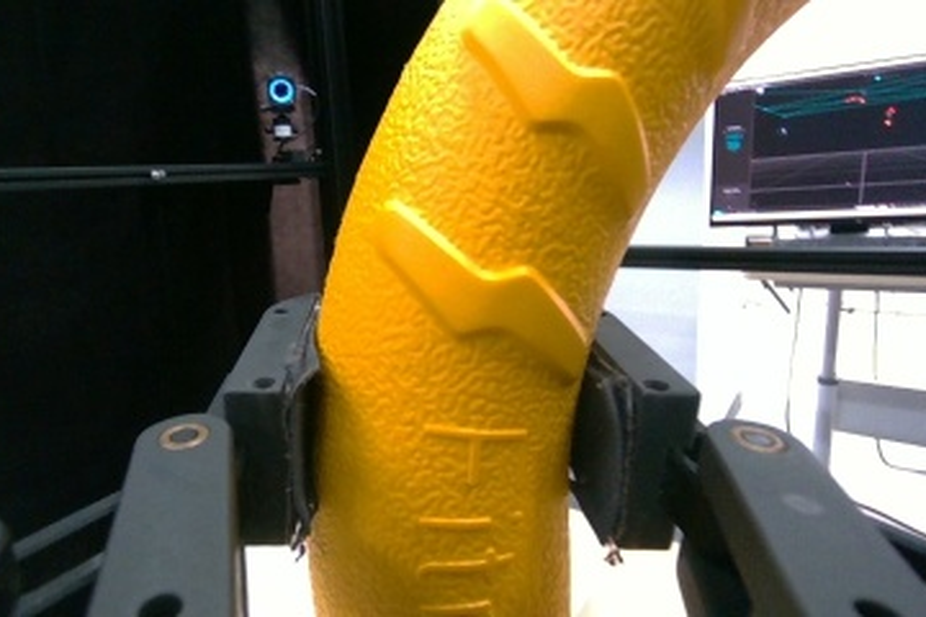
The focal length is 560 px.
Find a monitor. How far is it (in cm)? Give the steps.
Location: (821, 142)
Edges: (821, 75), (821, 224)
Size in pixels = 224 − 75 = 149 px
Actual size ≈ 33.3 cm
Distance from the camera = focal length × actual size ÷ size in pixels = 560 × 33.3 ÷ 149 = 125.2 cm
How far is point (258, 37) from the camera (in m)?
1.401
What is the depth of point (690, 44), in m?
0.063
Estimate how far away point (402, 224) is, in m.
0.070
